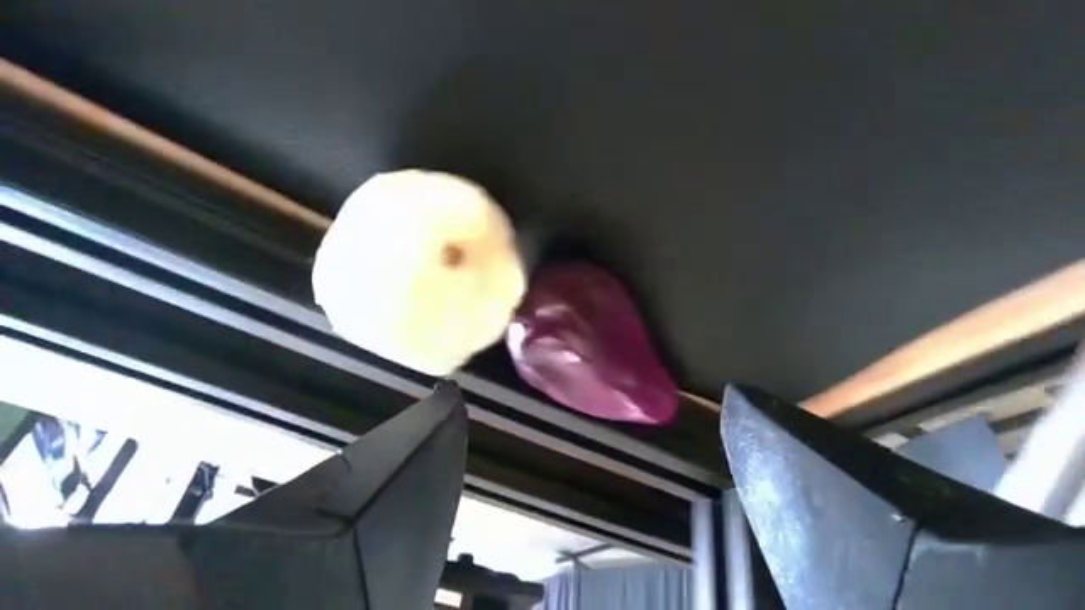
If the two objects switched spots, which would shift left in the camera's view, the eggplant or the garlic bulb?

The eggplant.

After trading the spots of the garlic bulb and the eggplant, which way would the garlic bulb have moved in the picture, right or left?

Right.

